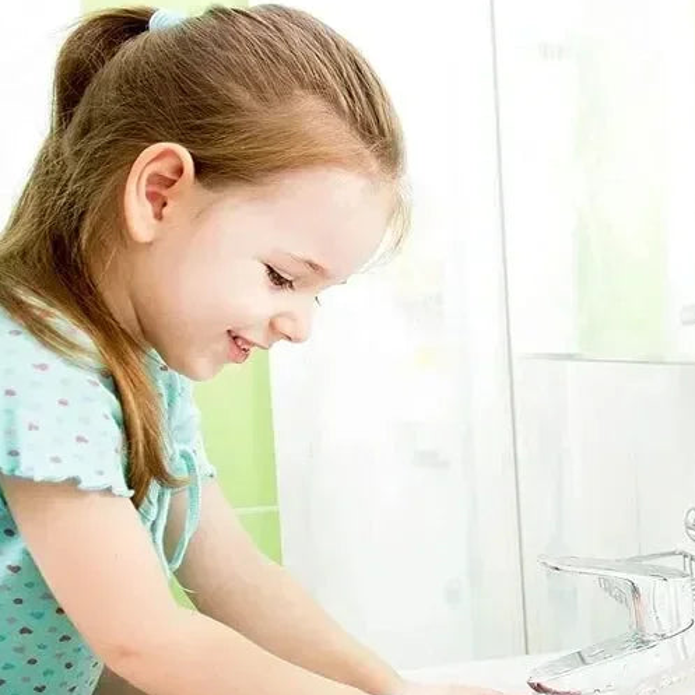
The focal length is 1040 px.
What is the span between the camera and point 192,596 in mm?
859

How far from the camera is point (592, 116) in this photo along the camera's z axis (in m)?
0.76

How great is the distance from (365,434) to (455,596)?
0.22 m

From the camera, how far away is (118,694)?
0.77 meters

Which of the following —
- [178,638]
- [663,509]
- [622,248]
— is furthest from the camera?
[663,509]

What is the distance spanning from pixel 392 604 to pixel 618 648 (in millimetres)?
647

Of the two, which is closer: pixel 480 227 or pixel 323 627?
pixel 323 627

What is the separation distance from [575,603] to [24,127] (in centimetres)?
80

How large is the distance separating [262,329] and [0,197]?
0.63 meters

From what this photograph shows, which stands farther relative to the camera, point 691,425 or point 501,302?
point 501,302

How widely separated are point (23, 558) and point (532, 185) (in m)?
0.61

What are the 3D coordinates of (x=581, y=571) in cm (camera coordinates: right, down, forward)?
(14, 13, 60)

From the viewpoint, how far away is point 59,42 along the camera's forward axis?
46.8 inches

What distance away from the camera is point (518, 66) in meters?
0.99

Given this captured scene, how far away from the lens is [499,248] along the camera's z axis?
118 centimetres

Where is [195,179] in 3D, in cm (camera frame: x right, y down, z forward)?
(-9, -10, 65)

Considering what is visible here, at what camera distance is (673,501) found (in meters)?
0.83

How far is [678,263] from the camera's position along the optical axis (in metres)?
0.60

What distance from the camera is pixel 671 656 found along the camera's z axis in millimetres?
583

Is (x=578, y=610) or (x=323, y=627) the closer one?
(x=323, y=627)

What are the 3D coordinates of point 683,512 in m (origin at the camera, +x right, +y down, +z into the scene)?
(0.26, 0.13, 0.80)

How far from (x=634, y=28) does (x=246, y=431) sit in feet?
2.30

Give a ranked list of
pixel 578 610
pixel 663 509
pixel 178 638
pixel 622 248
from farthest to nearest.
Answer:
1. pixel 578 610
2. pixel 663 509
3. pixel 622 248
4. pixel 178 638
